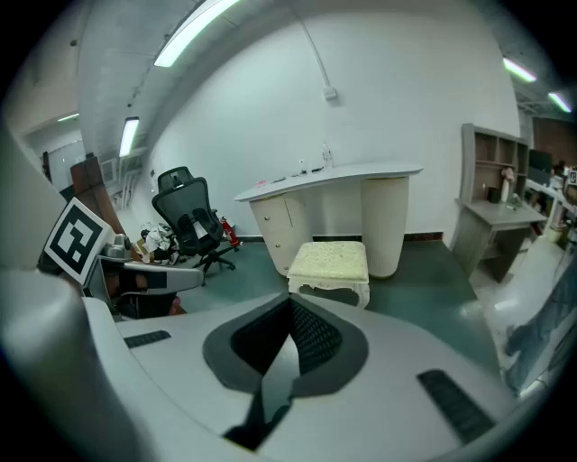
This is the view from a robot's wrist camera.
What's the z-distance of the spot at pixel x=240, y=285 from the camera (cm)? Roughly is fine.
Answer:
115
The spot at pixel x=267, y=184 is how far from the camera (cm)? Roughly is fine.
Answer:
101
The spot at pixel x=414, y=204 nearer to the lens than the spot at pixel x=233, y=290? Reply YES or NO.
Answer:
YES.
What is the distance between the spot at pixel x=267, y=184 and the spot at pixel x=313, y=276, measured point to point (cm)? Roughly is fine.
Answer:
76
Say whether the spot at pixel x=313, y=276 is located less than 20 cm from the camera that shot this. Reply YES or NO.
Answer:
NO.
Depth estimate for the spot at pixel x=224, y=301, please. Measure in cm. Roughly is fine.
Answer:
103
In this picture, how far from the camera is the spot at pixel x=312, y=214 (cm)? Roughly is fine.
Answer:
123
